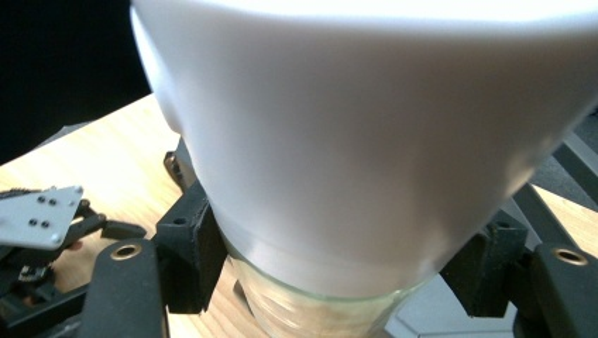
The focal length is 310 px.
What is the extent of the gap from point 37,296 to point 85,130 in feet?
1.043

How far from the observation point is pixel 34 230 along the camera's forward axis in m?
0.204

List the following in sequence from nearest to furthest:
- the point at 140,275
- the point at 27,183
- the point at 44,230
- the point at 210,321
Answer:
1. the point at 140,275
2. the point at 44,230
3. the point at 210,321
4. the point at 27,183

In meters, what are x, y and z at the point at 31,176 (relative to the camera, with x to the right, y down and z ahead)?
(-0.352, 0.011, 0.401)

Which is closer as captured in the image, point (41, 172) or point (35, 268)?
point (35, 268)

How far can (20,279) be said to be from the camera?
0.224 metres

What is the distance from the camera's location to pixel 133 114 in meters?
0.500

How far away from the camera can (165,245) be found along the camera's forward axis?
73 mm

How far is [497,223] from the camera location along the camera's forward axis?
7.2 cm

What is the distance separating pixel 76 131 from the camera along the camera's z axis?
467 millimetres

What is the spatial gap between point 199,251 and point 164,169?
0.374m

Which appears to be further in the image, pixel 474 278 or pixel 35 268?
pixel 35 268

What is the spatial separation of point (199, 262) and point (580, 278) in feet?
0.268

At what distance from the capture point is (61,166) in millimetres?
415

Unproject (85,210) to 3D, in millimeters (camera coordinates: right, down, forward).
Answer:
(-215, 42, 307)

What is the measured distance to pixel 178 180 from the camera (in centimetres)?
39.1

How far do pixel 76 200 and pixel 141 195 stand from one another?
149 millimetres

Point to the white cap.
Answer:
(367, 141)
